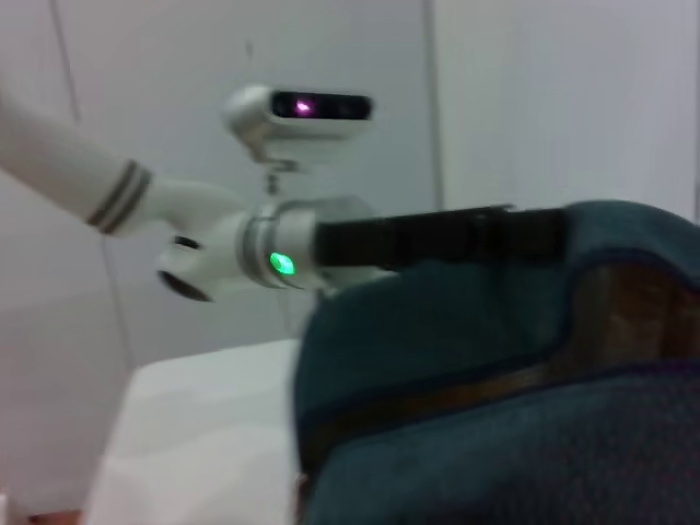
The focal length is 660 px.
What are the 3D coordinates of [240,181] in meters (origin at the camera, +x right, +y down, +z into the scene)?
(-0.255, -0.183, 1.440)

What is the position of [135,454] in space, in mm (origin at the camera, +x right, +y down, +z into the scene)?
(-190, 163, 572)

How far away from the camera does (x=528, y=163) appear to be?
0.967 m

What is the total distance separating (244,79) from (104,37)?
0.926ft

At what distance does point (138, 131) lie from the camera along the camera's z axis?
140.3cm

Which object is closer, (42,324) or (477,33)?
(477,33)

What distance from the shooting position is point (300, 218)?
1.326 feet

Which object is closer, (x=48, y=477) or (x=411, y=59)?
(x=411, y=59)

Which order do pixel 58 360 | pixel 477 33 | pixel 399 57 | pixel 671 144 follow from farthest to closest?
pixel 58 360 → pixel 399 57 → pixel 477 33 → pixel 671 144

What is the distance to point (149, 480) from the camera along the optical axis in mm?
532

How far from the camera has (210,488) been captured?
51.5cm

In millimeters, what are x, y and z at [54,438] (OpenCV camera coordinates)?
(-780, 446, 1721)

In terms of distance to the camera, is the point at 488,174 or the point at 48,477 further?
the point at 48,477

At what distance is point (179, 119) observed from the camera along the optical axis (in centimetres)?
139.4

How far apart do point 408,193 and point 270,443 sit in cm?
95.1

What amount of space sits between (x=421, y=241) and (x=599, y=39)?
1.750 ft

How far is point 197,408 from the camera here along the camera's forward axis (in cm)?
64.7

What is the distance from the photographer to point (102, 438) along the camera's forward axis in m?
1.724

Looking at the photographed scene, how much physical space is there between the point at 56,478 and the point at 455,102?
1417mm

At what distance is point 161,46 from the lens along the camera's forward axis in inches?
52.65

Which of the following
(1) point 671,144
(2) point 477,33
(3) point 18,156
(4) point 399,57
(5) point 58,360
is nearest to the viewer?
(3) point 18,156

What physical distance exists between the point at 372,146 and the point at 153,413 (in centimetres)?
89.6

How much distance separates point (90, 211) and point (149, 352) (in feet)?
3.972
